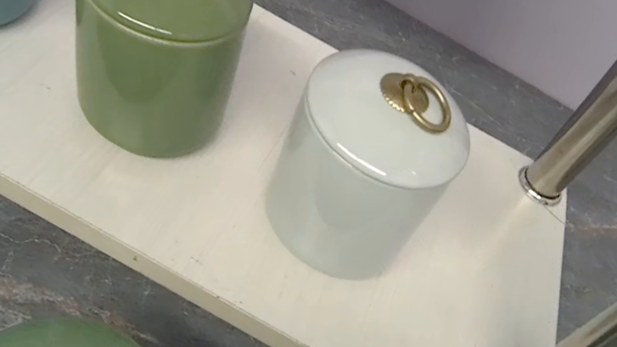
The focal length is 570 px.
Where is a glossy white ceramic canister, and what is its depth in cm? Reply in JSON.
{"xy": [373, 154], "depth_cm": 22.4}
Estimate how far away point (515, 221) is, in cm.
34.9
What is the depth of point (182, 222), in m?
0.272
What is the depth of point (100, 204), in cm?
26.4
